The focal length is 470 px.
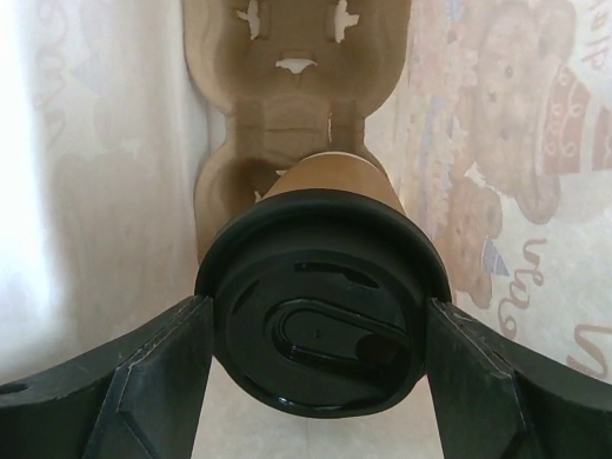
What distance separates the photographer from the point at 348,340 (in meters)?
0.145

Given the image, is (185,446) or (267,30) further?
(267,30)

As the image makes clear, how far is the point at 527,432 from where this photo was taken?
0.069m

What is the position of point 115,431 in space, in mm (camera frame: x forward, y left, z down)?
(78, 32, 34)

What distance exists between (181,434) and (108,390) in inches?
1.76

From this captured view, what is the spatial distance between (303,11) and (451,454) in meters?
0.177

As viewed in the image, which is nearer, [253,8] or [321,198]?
[321,198]

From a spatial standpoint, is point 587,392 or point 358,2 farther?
point 358,2

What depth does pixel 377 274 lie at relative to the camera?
0.133 m

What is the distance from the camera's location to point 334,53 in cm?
20.3

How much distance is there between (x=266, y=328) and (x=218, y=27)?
0.432 feet

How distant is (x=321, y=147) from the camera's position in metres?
0.210

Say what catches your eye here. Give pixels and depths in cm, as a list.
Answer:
- kraft-brown cup (327, 172): 16.9 cm
- brown moulded carrier (298, 75): 20.5 cm

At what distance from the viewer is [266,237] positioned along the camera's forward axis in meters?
0.139

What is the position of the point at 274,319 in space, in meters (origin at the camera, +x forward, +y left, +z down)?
(0.143, 0.010, 0.028)

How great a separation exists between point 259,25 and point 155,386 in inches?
6.41

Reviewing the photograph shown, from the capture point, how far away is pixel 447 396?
11.2 cm

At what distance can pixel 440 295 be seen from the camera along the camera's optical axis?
0.468 feet
